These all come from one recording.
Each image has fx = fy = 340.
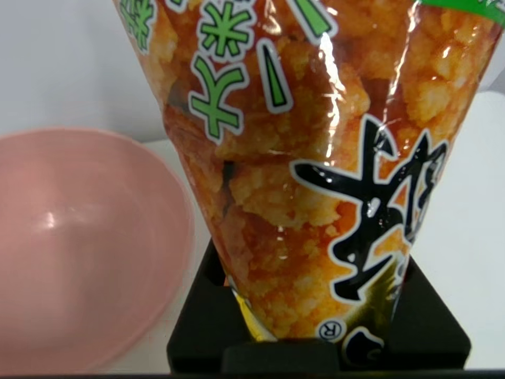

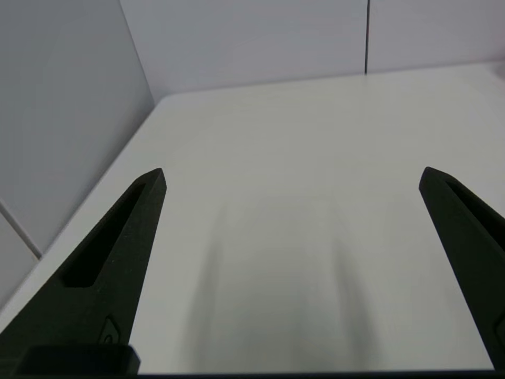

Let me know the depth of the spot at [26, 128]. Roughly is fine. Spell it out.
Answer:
Thirty-five centimetres
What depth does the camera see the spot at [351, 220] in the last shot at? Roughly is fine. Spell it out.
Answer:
Thirty-one centimetres
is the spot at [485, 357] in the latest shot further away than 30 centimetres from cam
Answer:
No
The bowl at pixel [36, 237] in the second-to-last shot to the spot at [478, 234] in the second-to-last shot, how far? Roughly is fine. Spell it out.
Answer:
Thirty-seven centimetres
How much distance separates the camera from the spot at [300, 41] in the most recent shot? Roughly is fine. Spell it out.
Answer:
Fifty-nine centimetres
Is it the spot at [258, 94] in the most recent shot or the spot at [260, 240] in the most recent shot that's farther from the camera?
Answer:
The spot at [258, 94] in the most recent shot
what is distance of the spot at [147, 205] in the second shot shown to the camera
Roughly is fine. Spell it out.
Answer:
Ten centimetres
